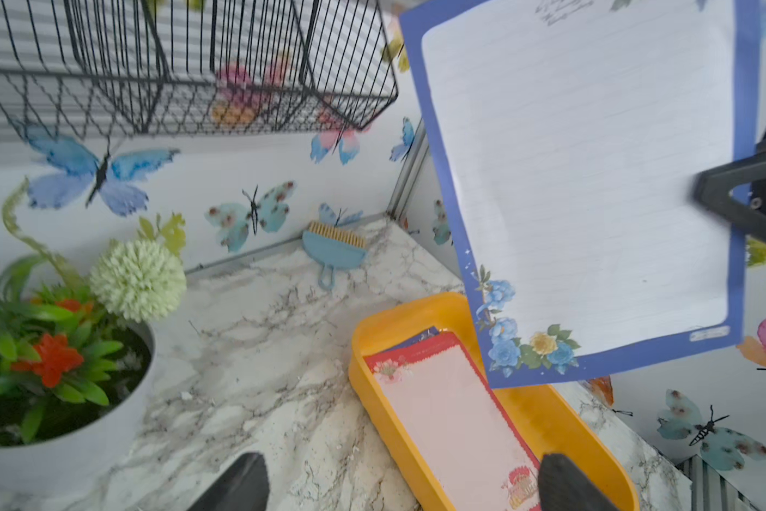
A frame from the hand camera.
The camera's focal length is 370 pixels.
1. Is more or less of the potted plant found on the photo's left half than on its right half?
more
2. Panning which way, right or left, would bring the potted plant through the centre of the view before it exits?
left
